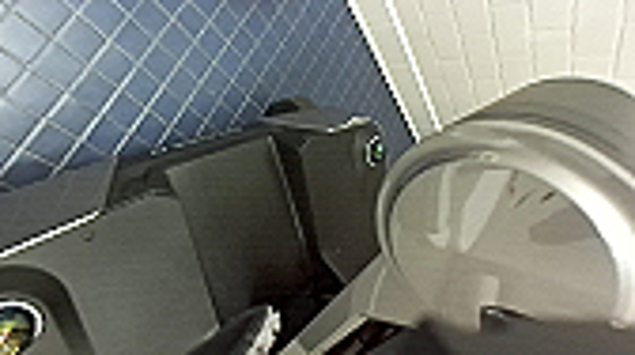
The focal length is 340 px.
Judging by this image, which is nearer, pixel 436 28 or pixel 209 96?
pixel 209 96

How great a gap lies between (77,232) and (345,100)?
78.0 cm

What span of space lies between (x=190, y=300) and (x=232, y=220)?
123 millimetres

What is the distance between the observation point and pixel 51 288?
29.8cm

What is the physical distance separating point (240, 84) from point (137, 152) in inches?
9.76

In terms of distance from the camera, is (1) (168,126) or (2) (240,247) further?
(1) (168,126)

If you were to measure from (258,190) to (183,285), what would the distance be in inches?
6.92

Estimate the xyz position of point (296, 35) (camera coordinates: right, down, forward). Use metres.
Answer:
(-0.038, -0.355, 0.794)

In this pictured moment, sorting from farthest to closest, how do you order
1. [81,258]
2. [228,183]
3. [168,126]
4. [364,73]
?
[364,73], [168,126], [228,183], [81,258]

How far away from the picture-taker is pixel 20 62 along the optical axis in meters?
0.470

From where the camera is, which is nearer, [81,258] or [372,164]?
[81,258]

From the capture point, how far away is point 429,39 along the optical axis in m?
0.899

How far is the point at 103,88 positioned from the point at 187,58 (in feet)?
0.500

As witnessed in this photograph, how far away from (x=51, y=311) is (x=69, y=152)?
0.304m

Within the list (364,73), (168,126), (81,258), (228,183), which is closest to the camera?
(81,258)

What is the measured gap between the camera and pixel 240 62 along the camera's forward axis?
69.7 centimetres

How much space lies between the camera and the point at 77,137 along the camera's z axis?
0.519 metres

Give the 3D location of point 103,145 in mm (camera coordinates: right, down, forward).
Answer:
(-337, -67, 544)

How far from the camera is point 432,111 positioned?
1144 mm

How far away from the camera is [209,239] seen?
45.6 centimetres

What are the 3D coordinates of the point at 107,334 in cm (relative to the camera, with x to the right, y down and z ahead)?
(-20.4, 14.6, 33.4)

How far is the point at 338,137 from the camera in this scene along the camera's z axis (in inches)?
22.02

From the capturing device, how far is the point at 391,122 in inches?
45.98
